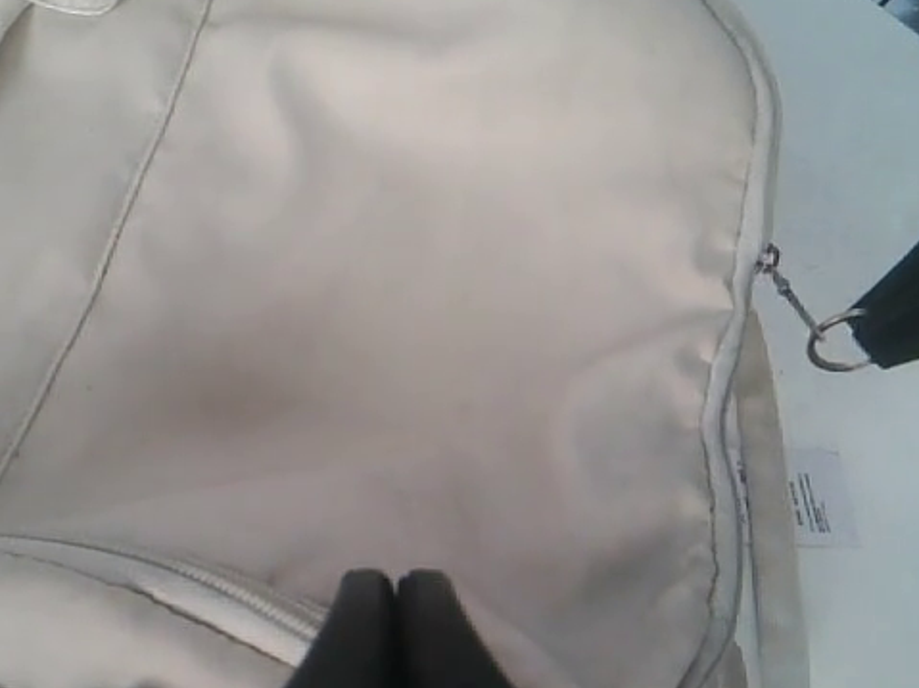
[request] The label at column 820, row 499, length end to end?
[reply] 2.0 inches.
[request] Distance between the bag at column 261, row 315 and the label at column 820, row 499 please
[reply] About 11.8 inches.
[request] What's the depth to the bag at column 261, row 315?
[reply] That's 13.0 inches.
